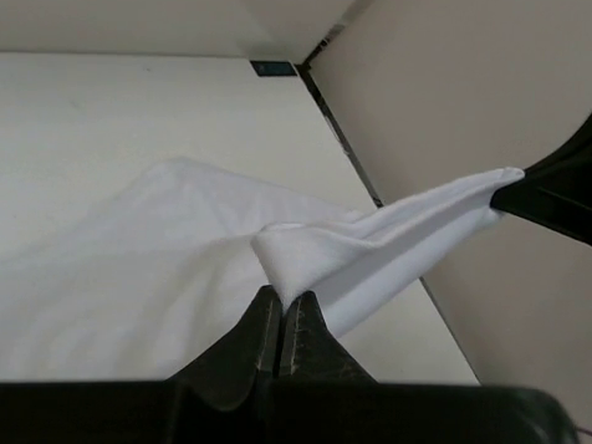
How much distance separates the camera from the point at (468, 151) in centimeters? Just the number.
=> 82.4
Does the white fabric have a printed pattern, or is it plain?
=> The white fabric is plain, with no printed pattern visible.
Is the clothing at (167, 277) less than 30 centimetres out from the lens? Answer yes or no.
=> no
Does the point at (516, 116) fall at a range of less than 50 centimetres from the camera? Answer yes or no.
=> no
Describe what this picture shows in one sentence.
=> A white cloth lies partly on a white table while black grippers hold it, one at the bottom of the view and another at the right.
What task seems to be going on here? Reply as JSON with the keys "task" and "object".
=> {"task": "handling or folding fabric with grippers", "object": "white cloth"}
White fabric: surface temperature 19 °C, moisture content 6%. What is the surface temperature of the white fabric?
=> 19 °C
